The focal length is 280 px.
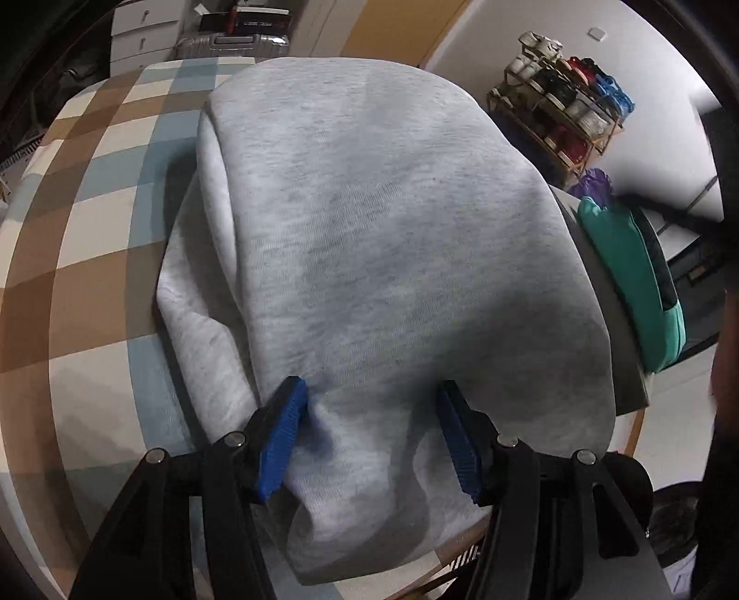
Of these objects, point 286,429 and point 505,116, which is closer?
point 286,429

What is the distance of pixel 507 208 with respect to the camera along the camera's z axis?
0.395 ft

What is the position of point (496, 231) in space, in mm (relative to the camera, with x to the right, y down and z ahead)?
(57, -37, 118)

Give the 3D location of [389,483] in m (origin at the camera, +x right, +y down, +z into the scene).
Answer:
(0.007, 0.066, 0.096)

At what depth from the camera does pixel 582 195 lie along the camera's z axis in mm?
945

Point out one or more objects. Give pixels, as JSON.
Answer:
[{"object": "folded light-grey fleece garment", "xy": [382, 240]}, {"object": "checked brown-blue-white tablecloth", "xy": [87, 240]}]

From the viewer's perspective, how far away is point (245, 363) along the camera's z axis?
114 mm

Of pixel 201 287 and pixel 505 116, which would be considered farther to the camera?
pixel 505 116

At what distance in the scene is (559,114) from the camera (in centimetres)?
87.8

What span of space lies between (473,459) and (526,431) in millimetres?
65

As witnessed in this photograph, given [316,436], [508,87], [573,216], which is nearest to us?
[316,436]

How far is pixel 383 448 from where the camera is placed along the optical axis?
0.102 meters

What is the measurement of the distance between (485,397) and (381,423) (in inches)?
2.07

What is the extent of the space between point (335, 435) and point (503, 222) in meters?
0.118

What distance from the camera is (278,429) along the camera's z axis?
8.0cm

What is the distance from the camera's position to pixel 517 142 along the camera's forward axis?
3.728 feet

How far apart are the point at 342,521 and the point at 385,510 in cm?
1.8

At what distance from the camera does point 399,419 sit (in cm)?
10.8
